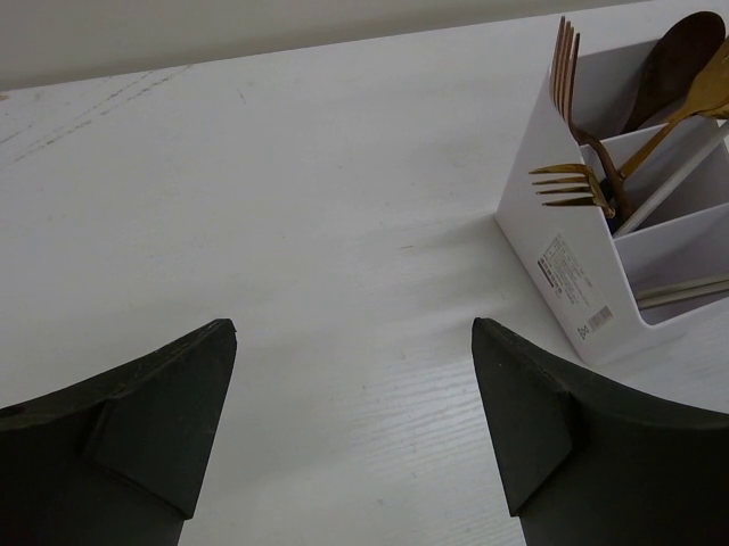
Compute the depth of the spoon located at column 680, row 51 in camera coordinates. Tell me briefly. The spoon located at column 680, row 51 is at a depth of 10.0 inches.
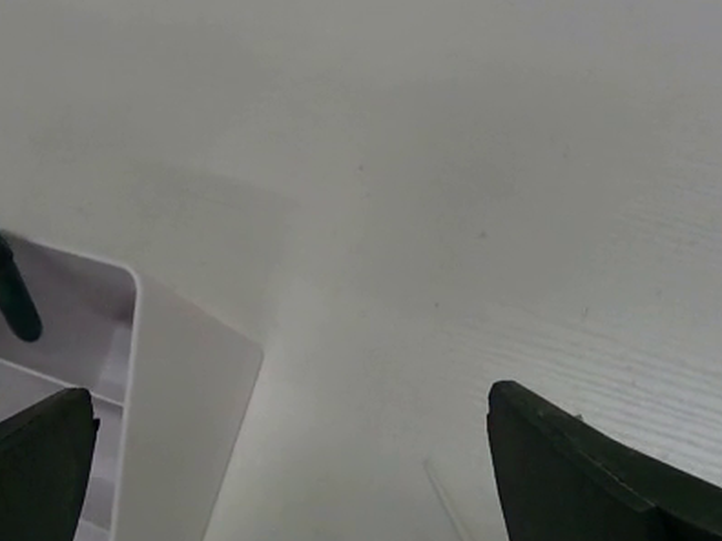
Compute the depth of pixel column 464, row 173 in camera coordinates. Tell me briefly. Pixel column 464, row 173 is at a depth of 14.9 inches.
